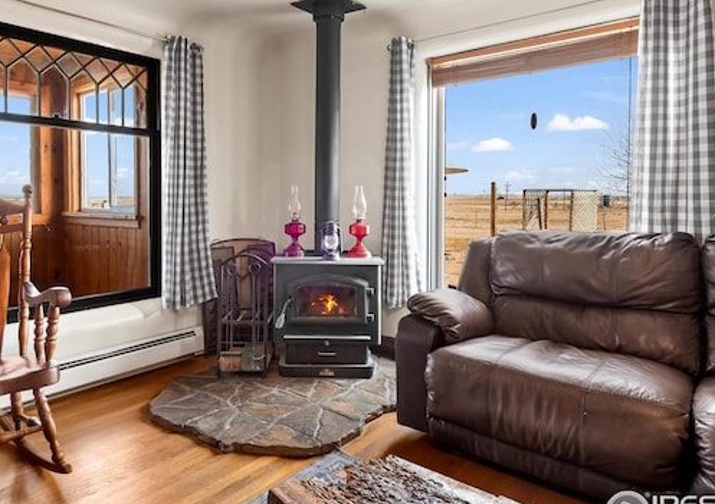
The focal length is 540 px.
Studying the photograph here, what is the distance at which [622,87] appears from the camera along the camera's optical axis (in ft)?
10.7

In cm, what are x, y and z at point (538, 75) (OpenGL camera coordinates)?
(116, 114, -357)

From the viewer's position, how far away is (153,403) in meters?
2.88

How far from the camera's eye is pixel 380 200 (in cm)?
400

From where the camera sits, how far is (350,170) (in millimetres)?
4167

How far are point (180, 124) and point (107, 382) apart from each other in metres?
1.77

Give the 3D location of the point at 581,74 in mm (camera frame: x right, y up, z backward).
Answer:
(1371, 1091, -3419)

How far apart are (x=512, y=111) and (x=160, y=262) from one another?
2.64 metres

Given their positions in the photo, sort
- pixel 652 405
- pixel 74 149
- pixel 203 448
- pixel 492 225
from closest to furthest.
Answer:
pixel 652 405 → pixel 203 448 → pixel 492 225 → pixel 74 149

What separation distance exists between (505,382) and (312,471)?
880mm

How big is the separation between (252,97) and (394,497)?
363 centimetres

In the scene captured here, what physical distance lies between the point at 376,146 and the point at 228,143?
3.78ft

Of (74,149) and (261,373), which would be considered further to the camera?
(74,149)

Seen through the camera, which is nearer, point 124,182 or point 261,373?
point 261,373

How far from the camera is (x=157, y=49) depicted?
360 centimetres

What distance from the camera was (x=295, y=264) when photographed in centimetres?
349

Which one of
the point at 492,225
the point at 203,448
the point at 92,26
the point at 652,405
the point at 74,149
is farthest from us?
the point at 74,149

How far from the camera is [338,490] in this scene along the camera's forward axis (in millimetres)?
1348

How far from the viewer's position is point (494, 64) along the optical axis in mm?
3655

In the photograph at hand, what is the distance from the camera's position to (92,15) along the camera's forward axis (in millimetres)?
3187

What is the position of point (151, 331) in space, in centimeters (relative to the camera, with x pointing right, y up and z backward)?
(-140, -54, -357)

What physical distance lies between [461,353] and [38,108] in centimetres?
273
